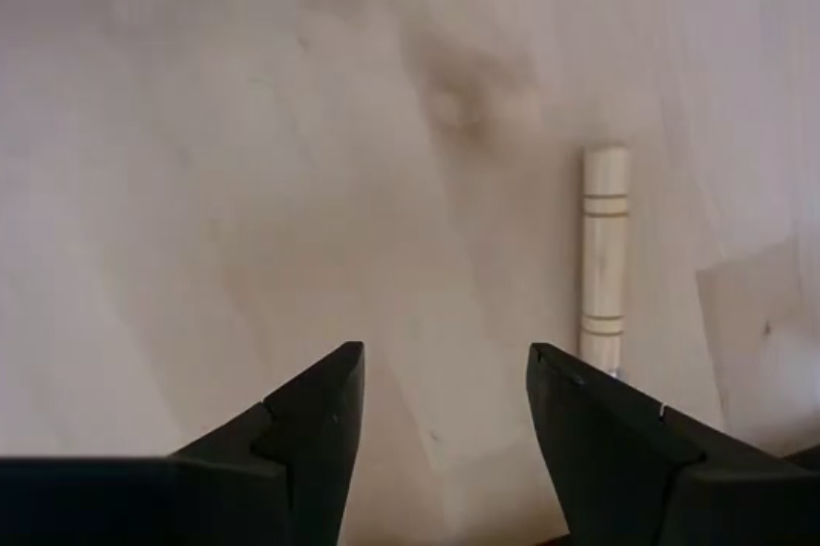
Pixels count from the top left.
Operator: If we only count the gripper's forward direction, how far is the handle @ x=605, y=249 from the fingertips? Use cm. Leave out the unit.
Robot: 10.0
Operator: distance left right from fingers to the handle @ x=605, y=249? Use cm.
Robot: 7.5 to the right
